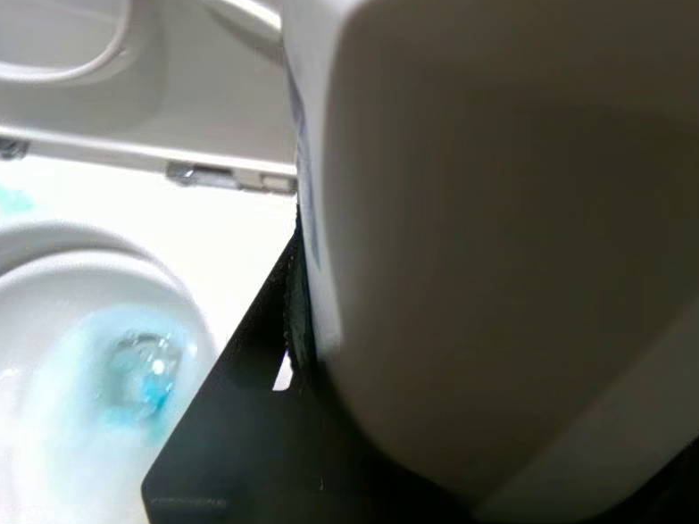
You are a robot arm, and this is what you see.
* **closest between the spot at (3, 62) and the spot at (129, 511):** the spot at (3, 62)
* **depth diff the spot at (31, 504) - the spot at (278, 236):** 94 millimeters
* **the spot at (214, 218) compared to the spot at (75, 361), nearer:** the spot at (214, 218)
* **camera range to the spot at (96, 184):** 461 millimeters
